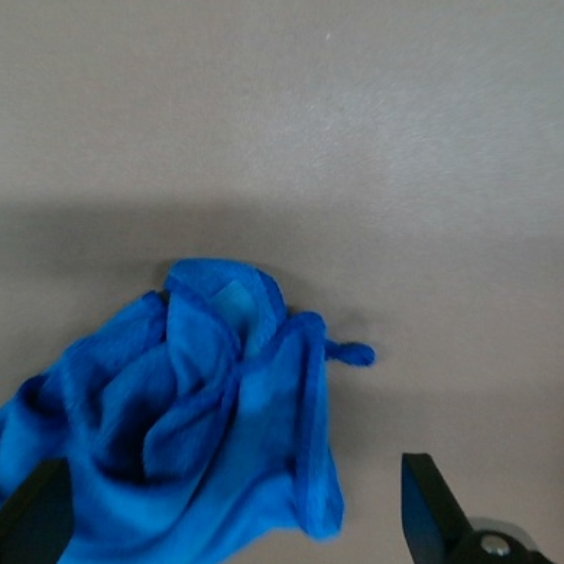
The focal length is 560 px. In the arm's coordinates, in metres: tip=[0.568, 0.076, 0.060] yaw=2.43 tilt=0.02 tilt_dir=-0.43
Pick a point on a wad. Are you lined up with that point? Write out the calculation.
Wad: at (171, 450)
Going straight down, the gripper lands at: (239, 447)
Error right in the picture ≈ -0.022 m
Error up in the picture ≈ 0.000 m
Picture right, in the arm's axes = (cos(yaw), sin(yaw)) = (cos(2.43), sin(2.43)) = (-0.757, 0.653)
Picture up, in the arm's axes = (-sin(yaw), cos(yaw)) = (-0.653, -0.757)
Move = error right × picture right + error up × picture up = -0.022 × (-0.757, 0.653) + 0.000 × (-0.653, -0.757) = (0.017, -0.014) m
New position = tip + move = (0.568, 0.076) + (0.017, -0.014) = (0.585, 0.062) m
Distance to move = √(0.017² + (-0.014)²) = 0.022 m
Lined up (within 0.02 m)? 0.022 ≥ 0.02, so no
